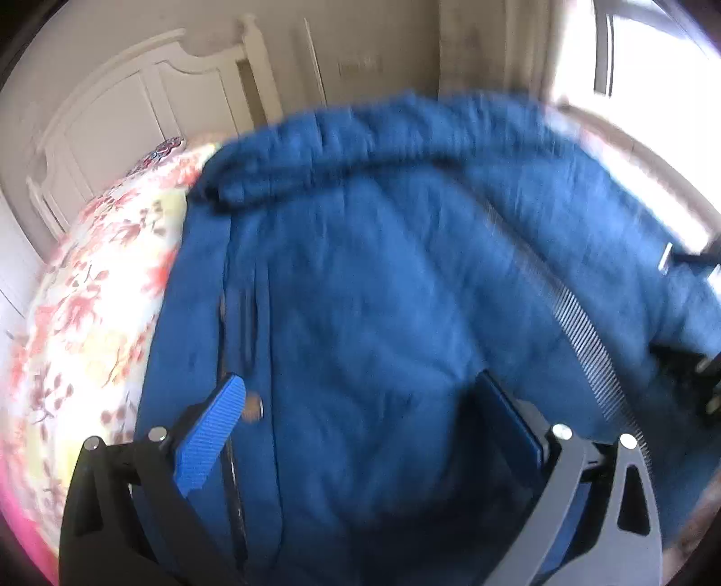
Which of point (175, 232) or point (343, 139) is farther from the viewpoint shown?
point (175, 232)

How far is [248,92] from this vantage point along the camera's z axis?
800mm

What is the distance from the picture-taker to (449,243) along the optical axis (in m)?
0.158

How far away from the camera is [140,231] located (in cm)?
24.6

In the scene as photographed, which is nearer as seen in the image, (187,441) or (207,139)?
(187,441)

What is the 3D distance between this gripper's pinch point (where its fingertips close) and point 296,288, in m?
0.057

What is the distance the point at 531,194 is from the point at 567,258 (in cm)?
7.0

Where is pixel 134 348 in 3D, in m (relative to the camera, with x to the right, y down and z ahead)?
(-0.189, 0.042, 0.174)

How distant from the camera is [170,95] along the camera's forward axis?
0.683 metres

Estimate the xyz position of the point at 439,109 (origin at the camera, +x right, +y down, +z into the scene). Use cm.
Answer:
(9.0, -21.4, 25.4)

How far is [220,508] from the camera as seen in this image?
8.5 cm

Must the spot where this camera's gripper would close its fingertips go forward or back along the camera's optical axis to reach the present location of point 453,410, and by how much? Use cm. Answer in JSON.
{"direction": "back", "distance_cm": 3.2}

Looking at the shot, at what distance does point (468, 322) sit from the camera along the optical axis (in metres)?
0.122

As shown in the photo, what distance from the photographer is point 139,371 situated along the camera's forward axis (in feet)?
0.526

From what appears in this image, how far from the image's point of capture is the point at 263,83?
784 millimetres

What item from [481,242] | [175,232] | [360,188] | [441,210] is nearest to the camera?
[481,242]

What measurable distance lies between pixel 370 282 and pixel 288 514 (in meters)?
0.116

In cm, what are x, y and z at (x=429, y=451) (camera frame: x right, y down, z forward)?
(2.6, 5.7, 9.0)

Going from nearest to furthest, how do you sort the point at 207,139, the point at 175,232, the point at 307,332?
1. the point at 307,332
2. the point at 175,232
3. the point at 207,139

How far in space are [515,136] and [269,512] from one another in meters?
0.360

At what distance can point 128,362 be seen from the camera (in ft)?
0.541

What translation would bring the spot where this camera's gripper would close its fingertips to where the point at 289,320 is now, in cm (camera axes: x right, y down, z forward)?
(-3.6, -2.3, 1.0)

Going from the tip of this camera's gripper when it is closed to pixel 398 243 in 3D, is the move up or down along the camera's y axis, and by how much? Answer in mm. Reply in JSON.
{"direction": "up", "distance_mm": 67}

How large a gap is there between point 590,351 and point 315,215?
19.2 cm

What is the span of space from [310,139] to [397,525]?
28.7cm

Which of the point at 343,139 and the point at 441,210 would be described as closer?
the point at 441,210

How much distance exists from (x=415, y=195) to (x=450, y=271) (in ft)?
0.271
